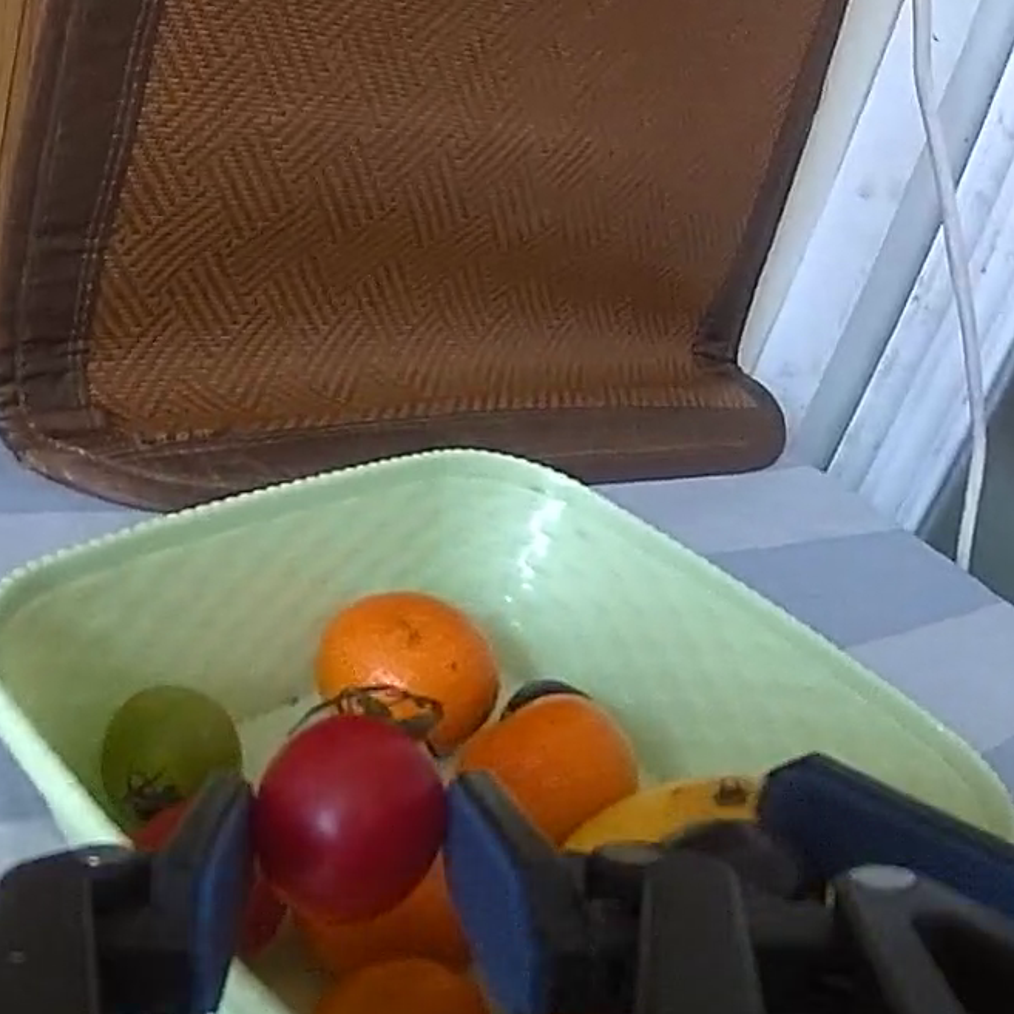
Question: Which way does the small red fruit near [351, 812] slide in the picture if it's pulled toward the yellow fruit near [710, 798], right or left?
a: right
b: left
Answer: a

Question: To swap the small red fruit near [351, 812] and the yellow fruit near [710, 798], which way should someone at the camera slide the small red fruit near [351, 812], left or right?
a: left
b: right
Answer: b

